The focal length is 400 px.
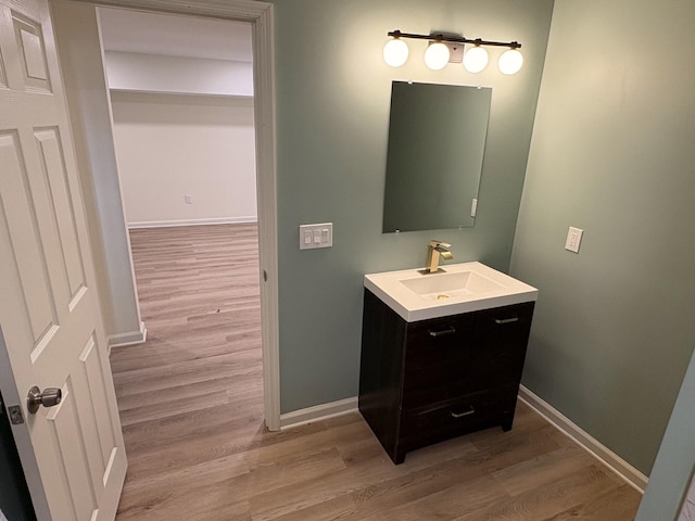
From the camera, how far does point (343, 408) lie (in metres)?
2.39

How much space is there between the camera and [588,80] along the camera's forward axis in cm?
196

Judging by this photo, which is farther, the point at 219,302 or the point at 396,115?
the point at 219,302

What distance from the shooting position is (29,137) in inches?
44.0

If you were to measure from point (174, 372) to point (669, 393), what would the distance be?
9.17 feet

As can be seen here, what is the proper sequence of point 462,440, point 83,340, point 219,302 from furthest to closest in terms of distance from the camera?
point 219,302 > point 462,440 > point 83,340

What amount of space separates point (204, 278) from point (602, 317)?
3.76 m

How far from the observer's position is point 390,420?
2.02 meters

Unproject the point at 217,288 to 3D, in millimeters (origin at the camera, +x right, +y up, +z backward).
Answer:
(-1358, -290, -4188)

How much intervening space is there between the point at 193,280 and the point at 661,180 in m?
4.07

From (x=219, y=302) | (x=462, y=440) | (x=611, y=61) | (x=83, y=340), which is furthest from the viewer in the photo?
(x=219, y=302)

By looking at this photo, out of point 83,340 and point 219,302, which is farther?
point 219,302

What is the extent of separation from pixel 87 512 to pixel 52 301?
30.9 inches

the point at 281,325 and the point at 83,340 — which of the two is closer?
the point at 83,340

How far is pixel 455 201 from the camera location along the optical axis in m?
2.25

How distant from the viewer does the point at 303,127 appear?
1.79 m

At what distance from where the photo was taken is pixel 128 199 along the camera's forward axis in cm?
620

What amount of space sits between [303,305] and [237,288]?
2.32 metres

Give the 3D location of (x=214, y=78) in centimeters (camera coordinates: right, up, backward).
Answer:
(-189, 259, -569)

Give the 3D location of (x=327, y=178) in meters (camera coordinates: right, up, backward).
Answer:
(-0.10, 0.39, -1.91)

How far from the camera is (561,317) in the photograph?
224 cm

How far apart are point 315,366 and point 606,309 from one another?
153 centimetres

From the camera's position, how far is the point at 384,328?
1988 mm
